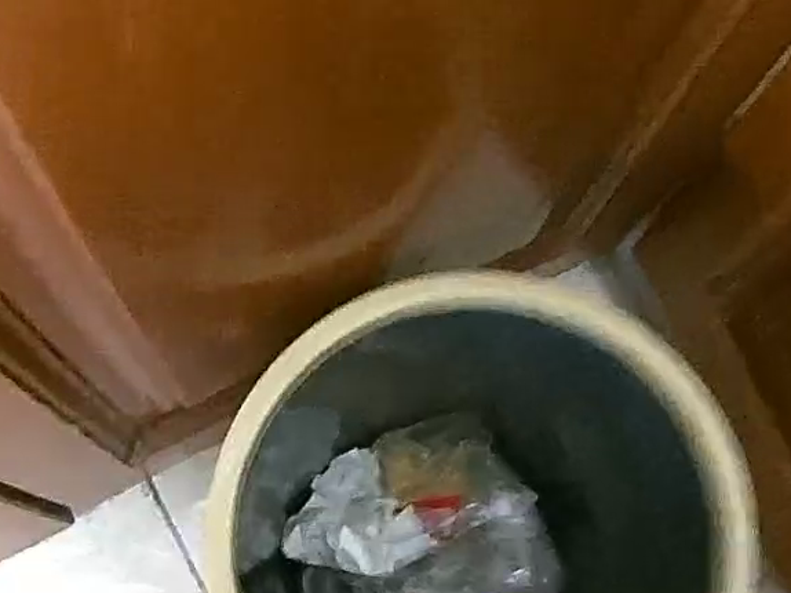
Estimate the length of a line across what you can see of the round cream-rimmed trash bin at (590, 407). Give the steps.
Actual span ~ 25.2 cm
Opposite edges: (204, 544), (755, 544)
Span in the image = 755 - 204 = 551 px
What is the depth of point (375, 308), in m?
0.42
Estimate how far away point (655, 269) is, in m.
0.58
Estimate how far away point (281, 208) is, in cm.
31.4
